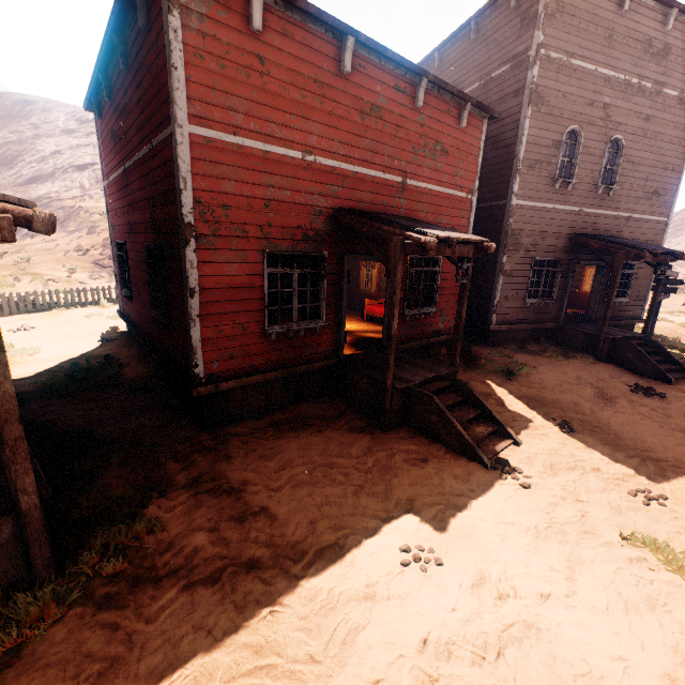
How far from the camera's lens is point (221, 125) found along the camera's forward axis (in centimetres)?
524

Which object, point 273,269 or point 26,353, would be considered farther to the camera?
point 26,353

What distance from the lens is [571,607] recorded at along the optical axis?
11.4 ft

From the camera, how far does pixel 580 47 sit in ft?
33.3

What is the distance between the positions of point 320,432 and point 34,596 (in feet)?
13.6

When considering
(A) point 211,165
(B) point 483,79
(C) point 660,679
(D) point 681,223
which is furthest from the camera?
(D) point 681,223

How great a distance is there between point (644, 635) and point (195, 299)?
6704 mm

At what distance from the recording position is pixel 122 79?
6949mm

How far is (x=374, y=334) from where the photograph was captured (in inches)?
406

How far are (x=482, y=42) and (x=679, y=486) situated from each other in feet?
45.5

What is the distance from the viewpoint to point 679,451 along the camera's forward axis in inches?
253

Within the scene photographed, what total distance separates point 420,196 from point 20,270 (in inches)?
918

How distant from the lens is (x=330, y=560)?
3.87m

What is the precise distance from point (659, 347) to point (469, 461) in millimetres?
9871

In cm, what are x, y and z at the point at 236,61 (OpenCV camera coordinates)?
(-160, -423, 515)

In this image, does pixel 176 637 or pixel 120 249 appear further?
pixel 120 249

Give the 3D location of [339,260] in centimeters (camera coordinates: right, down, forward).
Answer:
(-6, -174, 729)

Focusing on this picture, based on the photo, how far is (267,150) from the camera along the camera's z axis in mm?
5758

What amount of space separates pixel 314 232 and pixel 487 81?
9.70m

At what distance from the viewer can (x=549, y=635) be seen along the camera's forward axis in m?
3.19

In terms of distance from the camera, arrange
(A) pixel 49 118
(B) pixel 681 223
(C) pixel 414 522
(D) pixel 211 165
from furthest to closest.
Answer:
(B) pixel 681 223, (A) pixel 49 118, (D) pixel 211 165, (C) pixel 414 522

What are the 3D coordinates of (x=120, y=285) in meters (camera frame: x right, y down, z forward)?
(-7.15, -1.84, 11.02)
